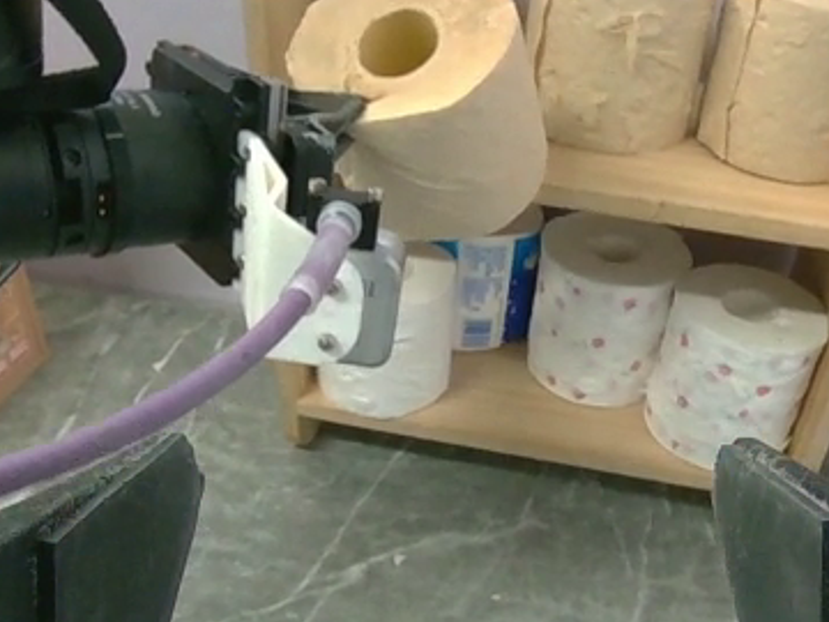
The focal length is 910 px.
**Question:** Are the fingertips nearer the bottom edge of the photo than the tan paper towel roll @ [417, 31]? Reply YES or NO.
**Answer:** YES.

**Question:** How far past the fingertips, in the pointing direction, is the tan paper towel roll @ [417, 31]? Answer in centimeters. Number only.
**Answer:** 31.5

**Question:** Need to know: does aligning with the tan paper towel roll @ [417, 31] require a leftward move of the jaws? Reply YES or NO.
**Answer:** YES.

